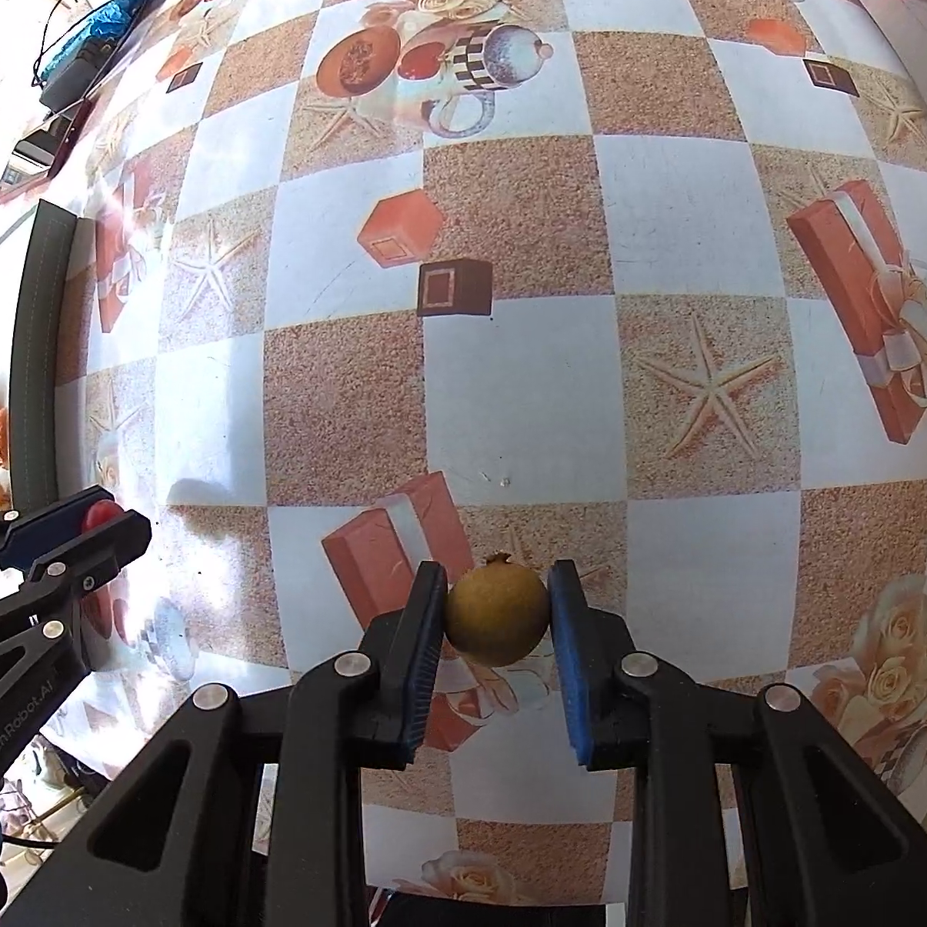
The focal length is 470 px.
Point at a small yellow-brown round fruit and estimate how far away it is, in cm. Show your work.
Pixel: (498, 612)
Edges: (459, 651), (536, 573)
Span in the image = √((536 - 459)² + (651 - 573)²) = 110 px
True span ≈ 2.7 cm
Depth = focal length × true span / span in the image = 470 × 2.7 / 110 = 11.5 cm
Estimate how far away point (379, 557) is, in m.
0.180
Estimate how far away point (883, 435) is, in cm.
15.0
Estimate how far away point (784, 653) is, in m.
0.158
